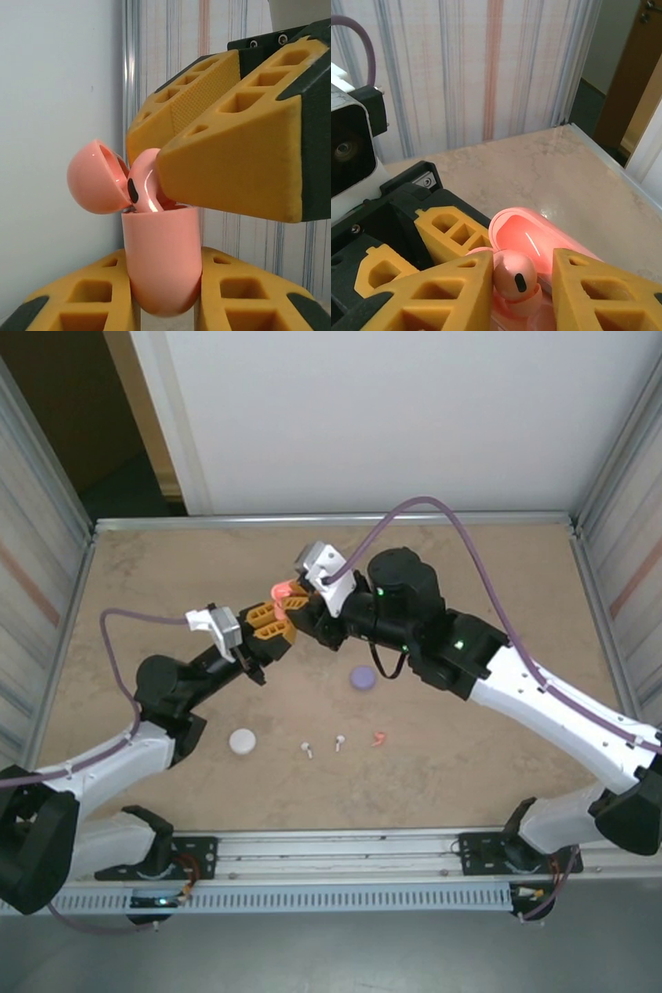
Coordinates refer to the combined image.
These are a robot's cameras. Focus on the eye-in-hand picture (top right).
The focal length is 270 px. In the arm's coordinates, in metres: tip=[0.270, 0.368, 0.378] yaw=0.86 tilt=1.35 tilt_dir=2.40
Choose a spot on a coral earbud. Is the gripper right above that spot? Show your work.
Coral earbud: at (515, 275)
Going straight down, the gripper lands at: (523, 261)
Error right in the image ≈ -0.003 m
Error up in the image ≈ -0.008 m
Image right, in the arm's axes = (cos(yaw), sin(yaw)) = (cos(0.86), sin(0.86)) = (0.652, 0.758)
Image up, in the arm's axes = (-sin(yaw), cos(yaw)) = (-0.758, 0.652)
Move = error right × image right + error up × image up = -0.003 × (0.652, 0.758) + (-0.008) × (-0.758, 0.652) = (0.004, -0.007) m
New position = tip + move = (0.270, 0.368) + (0.004, -0.007) = (0.274, 0.361) m
Distance to move = √(0.004² + (-0.007)²) = 0.008 m
Lined up (within 0.02 m)? 0.008 < 0.02, so yes
